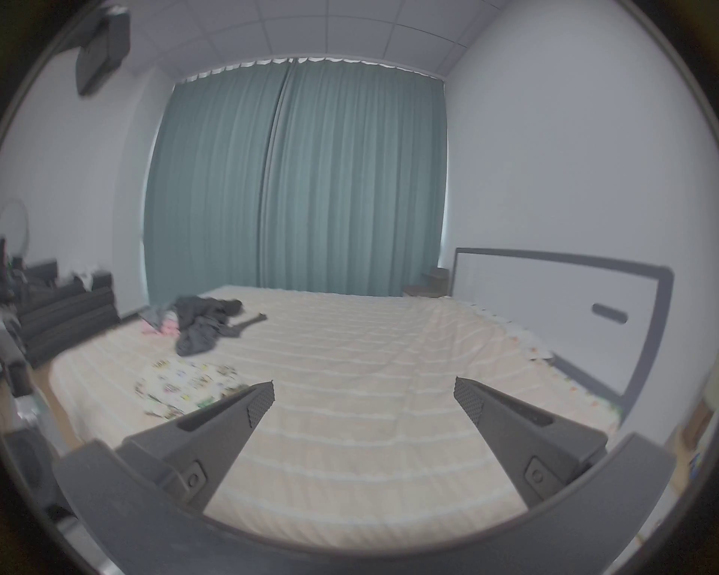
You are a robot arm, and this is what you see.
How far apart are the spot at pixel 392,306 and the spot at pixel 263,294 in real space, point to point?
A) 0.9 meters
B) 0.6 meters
A
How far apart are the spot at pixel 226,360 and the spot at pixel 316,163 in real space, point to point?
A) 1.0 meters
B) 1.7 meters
B
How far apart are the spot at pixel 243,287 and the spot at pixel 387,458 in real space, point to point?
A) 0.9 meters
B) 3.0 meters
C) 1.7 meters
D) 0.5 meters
C
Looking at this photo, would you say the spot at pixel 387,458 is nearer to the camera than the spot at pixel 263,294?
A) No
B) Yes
B
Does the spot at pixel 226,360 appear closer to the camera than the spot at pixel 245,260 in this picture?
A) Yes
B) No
A
